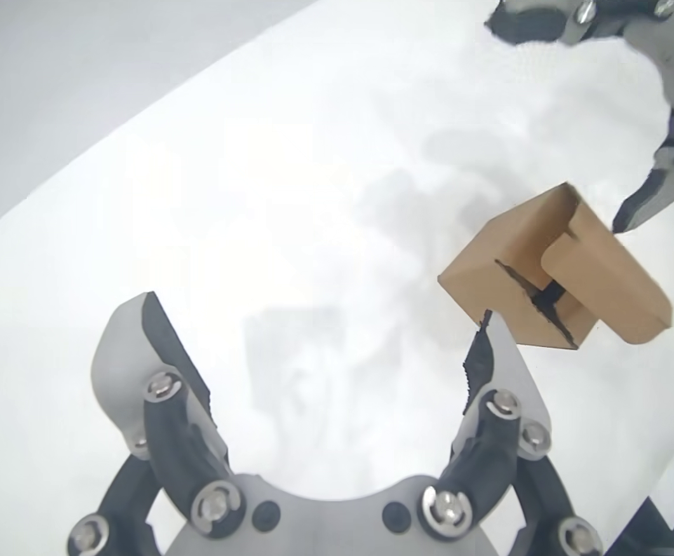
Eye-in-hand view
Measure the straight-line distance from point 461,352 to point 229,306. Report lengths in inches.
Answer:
7.9
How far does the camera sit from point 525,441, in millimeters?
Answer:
73
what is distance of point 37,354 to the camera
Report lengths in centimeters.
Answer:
20.8
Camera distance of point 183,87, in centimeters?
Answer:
25.6
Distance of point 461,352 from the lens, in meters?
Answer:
0.263
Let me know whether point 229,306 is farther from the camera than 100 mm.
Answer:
yes
